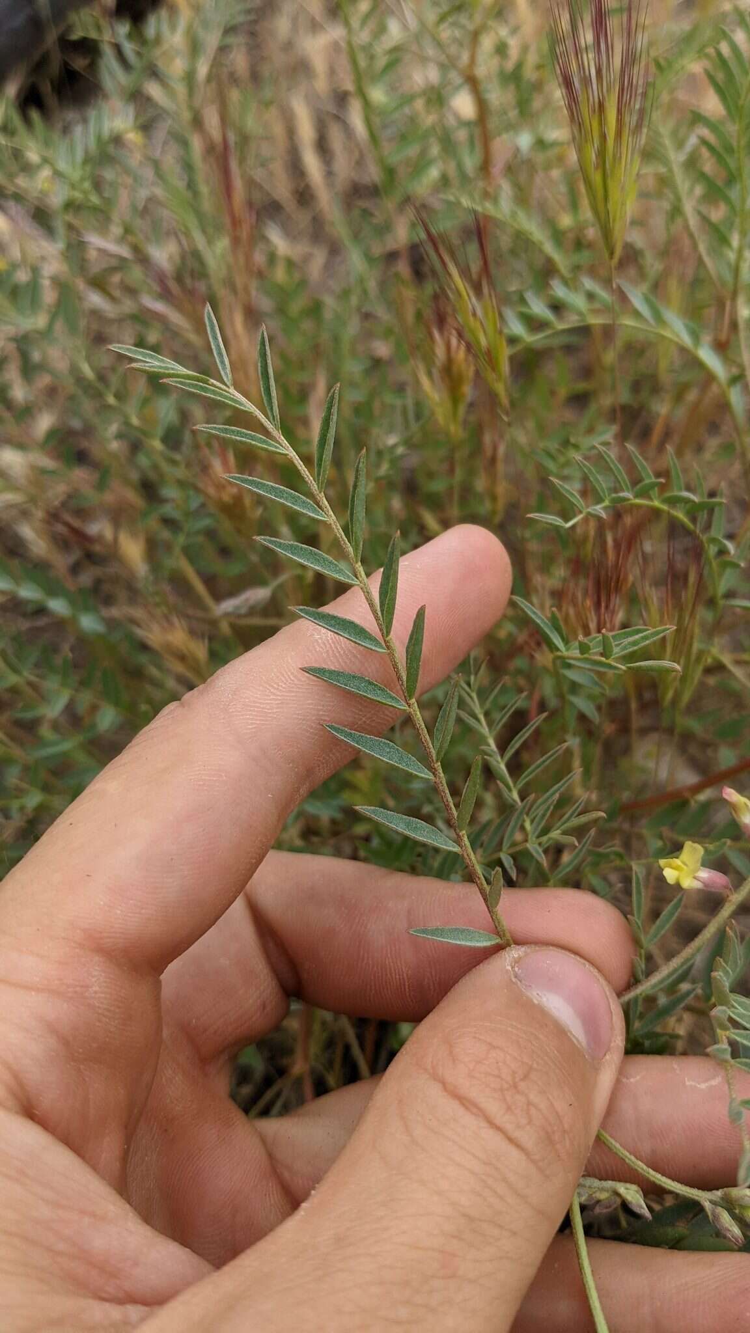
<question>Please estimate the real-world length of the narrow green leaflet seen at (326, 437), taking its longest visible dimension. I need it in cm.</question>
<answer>1.3</answer>
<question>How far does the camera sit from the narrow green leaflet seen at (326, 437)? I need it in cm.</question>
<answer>17.7</answer>
